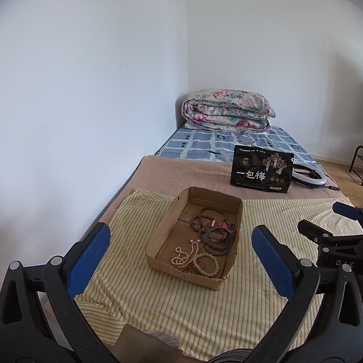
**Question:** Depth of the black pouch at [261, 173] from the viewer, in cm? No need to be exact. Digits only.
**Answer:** 58

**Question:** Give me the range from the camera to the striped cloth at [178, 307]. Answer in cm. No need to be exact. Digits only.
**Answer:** 27

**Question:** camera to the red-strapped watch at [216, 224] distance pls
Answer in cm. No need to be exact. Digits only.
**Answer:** 38

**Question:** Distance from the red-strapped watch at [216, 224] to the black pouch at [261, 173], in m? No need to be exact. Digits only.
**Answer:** 0.31

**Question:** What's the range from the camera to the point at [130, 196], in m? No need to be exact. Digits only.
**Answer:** 0.55

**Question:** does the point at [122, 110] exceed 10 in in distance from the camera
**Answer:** yes

